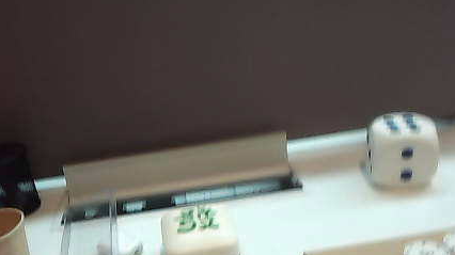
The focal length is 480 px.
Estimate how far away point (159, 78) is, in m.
0.756
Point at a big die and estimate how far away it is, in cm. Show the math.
Pixel: (402, 138)
Edge pixels: (402, 112), (402, 186)
Size in the image = 186 − 112 = 74 px
Actual size ≈ 11.0 cm
Depth = focal length × actual size ÷ size in the image = 480 × 11.0 ÷ 74 = 71.4 cm
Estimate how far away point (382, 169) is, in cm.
67.7
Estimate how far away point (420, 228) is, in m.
0.596
